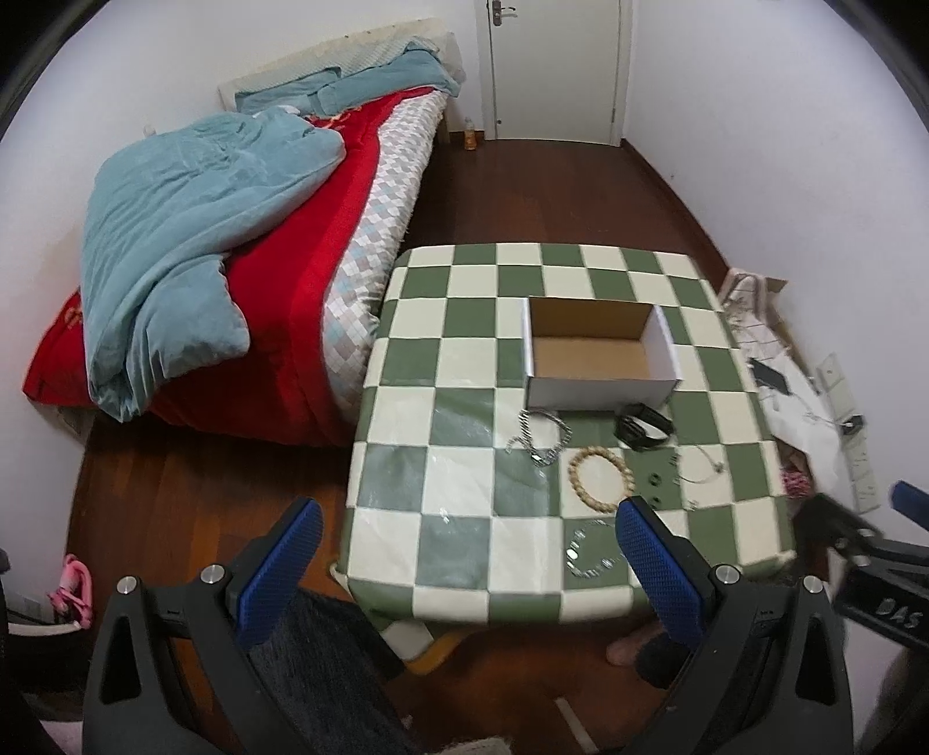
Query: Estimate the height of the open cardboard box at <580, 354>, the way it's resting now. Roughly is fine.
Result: 7 cm
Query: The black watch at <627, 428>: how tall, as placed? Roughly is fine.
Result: 3 cm
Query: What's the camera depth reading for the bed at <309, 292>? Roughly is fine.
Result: 50 cm
